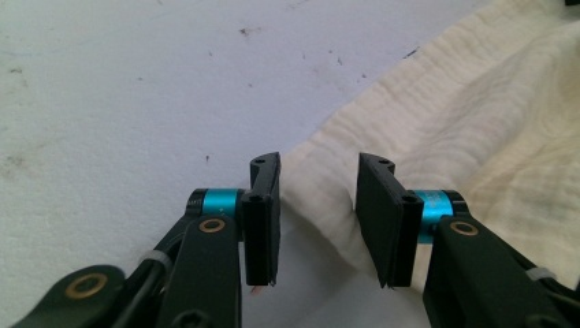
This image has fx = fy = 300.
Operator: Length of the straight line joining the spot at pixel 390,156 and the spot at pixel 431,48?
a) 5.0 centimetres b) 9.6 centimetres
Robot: b)
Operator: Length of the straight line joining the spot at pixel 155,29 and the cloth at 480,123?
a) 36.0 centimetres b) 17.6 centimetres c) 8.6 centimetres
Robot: b)
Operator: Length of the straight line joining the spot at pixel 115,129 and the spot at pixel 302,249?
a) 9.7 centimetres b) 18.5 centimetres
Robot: a)
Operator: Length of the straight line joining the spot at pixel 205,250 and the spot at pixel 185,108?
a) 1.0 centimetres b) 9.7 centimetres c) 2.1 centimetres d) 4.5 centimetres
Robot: b)
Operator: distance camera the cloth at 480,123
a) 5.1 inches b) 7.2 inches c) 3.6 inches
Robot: a)
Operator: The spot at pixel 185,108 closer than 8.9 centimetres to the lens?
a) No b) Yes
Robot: a)
